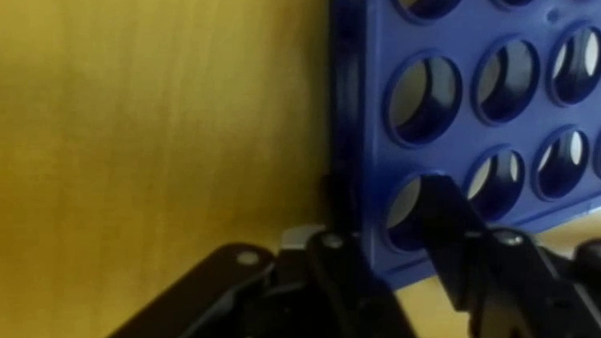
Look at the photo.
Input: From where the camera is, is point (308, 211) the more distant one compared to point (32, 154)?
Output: Yes
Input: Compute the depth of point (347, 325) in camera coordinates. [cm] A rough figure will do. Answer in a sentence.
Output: Point (347, 325) appears at a camera distance of 9 centimeters.
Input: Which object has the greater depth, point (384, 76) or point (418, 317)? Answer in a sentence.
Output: Seen from the camera, of point (384, 76) and point (418, 317) the further one is point (418, 317).
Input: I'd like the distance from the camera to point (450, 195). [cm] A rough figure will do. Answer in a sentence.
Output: Relative to the camera, point (450, 195) sits at a depth of 15 centimeters.
